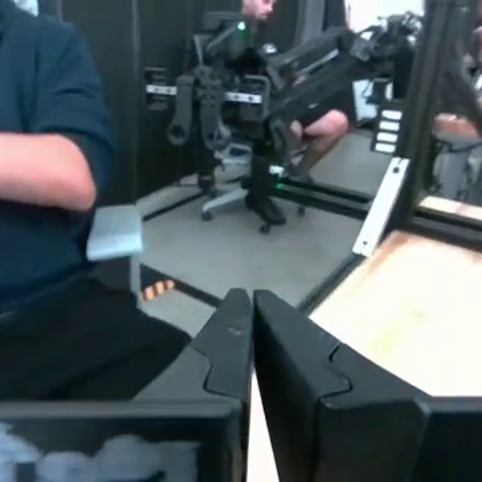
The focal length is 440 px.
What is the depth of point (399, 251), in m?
0.591
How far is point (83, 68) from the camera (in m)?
0.573
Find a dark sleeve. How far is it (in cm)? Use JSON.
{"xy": [68, 114], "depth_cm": 54.4}
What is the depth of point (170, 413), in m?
0.034
